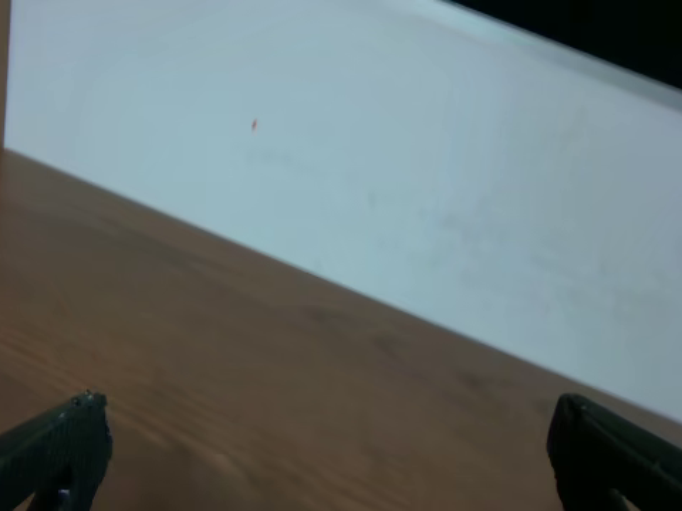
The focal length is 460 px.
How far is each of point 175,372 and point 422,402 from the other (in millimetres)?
254

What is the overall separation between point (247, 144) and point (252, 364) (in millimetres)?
308

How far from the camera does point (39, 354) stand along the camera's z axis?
36.6 centimetres

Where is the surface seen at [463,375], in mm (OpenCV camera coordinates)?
(148, 146, 565)

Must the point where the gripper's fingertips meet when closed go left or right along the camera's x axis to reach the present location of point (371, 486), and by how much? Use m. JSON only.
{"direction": "right", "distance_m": 0.029}

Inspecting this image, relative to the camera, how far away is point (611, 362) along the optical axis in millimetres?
639

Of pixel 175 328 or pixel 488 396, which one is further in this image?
pixel 488 396

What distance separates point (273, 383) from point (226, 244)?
0.913 feet

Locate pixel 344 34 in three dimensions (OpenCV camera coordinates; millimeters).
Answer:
(4, -264, 551)

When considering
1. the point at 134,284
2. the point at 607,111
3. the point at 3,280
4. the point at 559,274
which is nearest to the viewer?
the point at 3,280

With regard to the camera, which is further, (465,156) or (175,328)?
(465,156)

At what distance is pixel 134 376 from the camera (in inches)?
14.99

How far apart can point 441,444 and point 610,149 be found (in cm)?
38.8

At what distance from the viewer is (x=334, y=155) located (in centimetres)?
60.1

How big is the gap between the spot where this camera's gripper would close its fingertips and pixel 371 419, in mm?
366

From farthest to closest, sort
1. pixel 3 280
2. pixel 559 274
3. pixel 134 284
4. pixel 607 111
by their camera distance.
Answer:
pixel 559 274
pixel 607 111
pixel 134 284
pixel 3 280

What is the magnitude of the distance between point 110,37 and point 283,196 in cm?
31.2

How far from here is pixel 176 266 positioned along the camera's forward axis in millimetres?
561

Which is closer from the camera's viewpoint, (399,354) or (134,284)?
(134,284)

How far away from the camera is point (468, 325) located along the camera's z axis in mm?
653

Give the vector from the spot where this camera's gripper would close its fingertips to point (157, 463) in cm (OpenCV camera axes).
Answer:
(-12.6, 11.3, 22.4)

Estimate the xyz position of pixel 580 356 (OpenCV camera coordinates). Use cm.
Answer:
(32.8, 14.0, 64.2)

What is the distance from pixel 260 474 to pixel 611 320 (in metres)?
0.504

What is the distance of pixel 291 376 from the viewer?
453 mm

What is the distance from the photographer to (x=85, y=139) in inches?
25.78

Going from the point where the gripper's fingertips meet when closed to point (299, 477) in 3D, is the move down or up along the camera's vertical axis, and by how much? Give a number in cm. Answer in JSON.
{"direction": "down", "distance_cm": 13.7}

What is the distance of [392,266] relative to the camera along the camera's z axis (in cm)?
63.8
